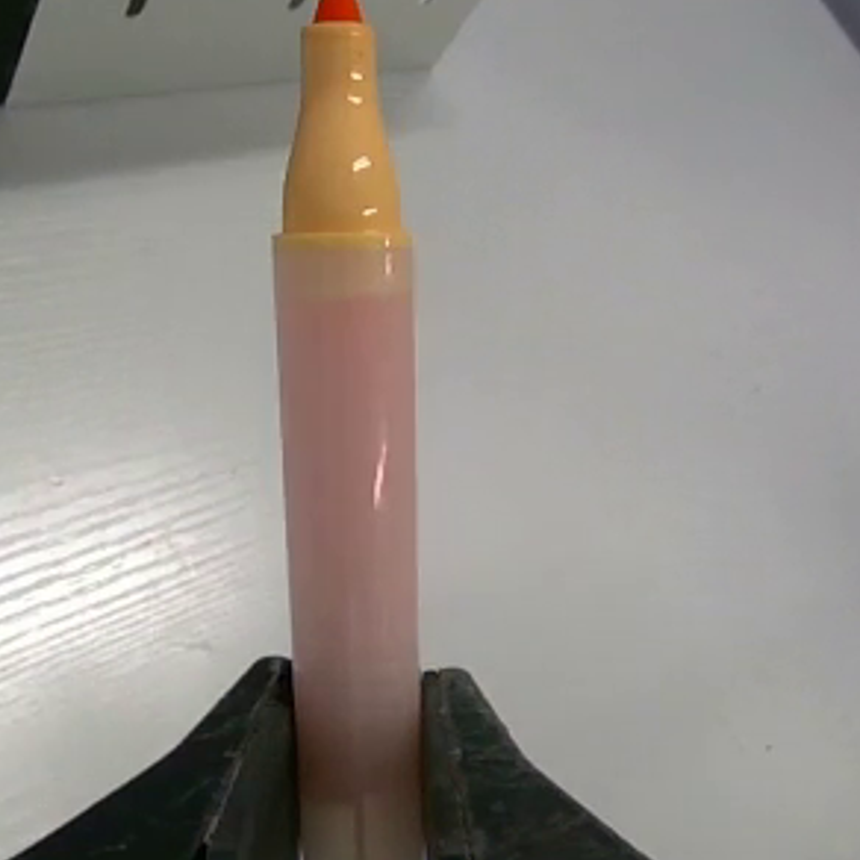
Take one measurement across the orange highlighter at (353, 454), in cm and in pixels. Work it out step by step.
True size ≈ 1.3 cm
Opposite edges: (285, 458), (414, 452)
Size in the image = √((414 − 285)² + (458 − 452)²) = 129 px
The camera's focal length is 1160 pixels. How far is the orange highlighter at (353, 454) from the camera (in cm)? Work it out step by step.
Distance = focal length × true size ÷ size in the image = 1160 × 1.3 ÷ 129 = 11.7 cm
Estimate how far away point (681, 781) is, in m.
0.357
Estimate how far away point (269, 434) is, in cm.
33.4
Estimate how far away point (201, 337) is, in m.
0.337
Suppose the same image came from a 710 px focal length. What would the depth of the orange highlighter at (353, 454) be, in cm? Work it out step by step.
Distance = focal length × true size ÷ size in the image = 710 × 1.3 ÷ 129 = 7.2 cm
